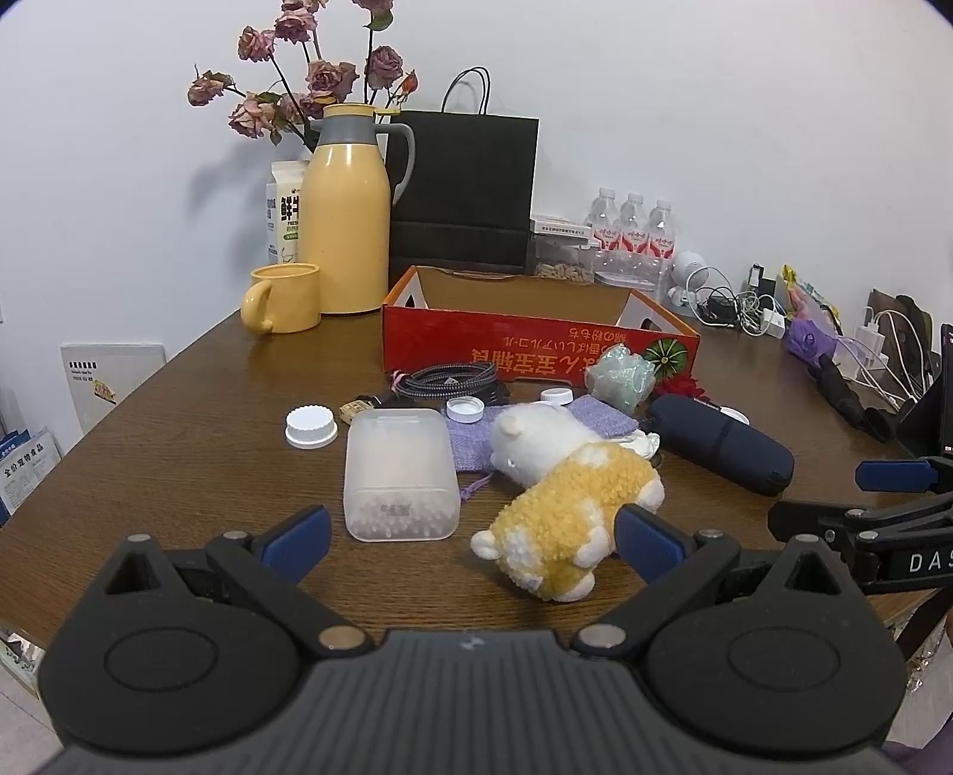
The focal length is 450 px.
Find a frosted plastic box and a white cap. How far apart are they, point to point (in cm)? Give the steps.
Frosted plastic box: at (402, 493), depth ≈ 23.0 cm
White cap: at (309, 426), depth ≈ 31.3 cm
Gap in the image plane ≈ 8.9 cm
Depth gap = 31.3 - 23.0 = 8.3 cm
Straight-line distance = √(gap in the image plane² + depth gap²) = √(8.9² + 8.3²) = 12.2 cm
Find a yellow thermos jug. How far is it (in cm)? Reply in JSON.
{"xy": [345, 189], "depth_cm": 54.4}
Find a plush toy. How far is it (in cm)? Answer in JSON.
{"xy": [551, 536], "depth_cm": 19.0}
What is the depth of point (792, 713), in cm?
3.4
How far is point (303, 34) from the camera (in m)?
0.45
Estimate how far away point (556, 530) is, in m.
0.19
